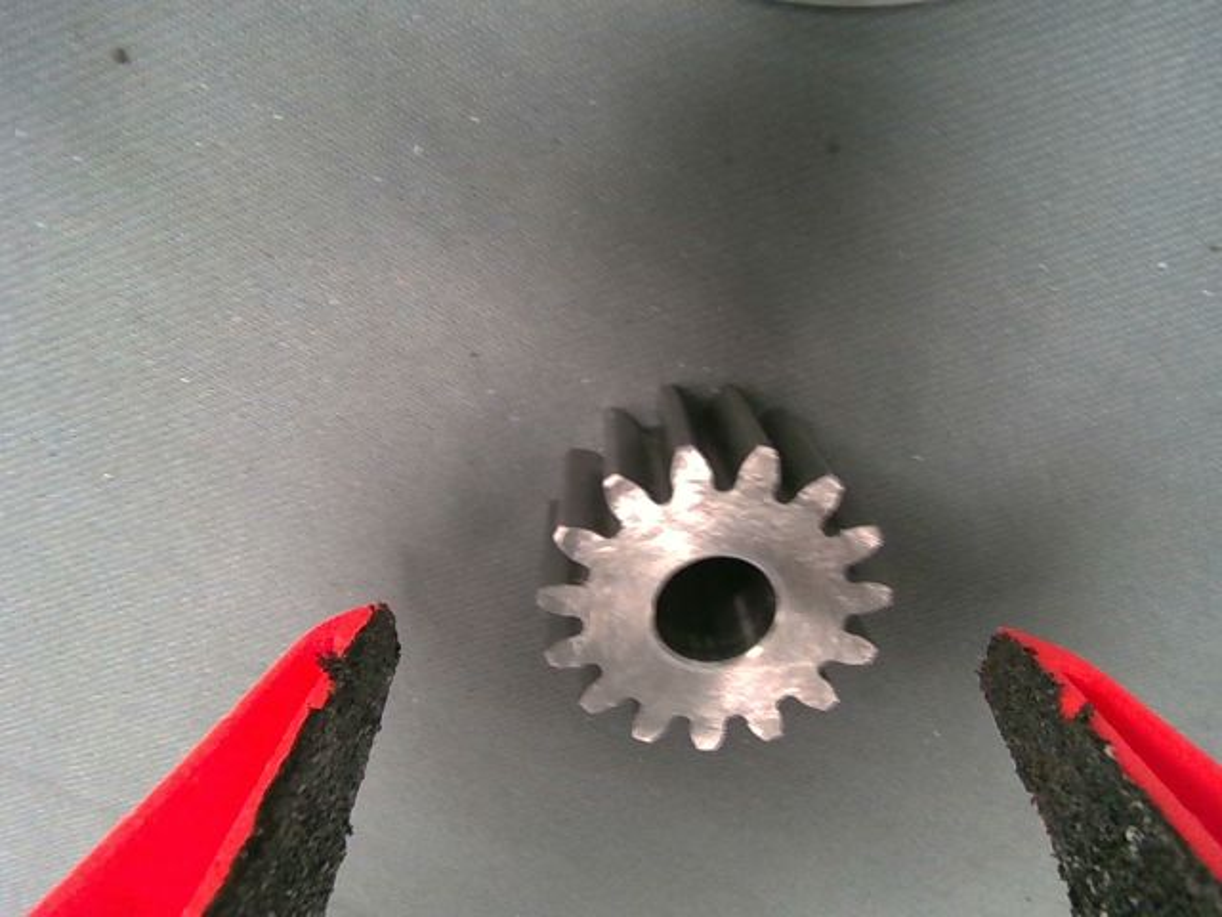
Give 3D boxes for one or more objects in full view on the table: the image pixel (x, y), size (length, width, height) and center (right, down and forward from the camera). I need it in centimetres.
silver metal gear: [758, 600], [3.9, 3.8, 2.4], [1.2, 1.2, 9.6] cm

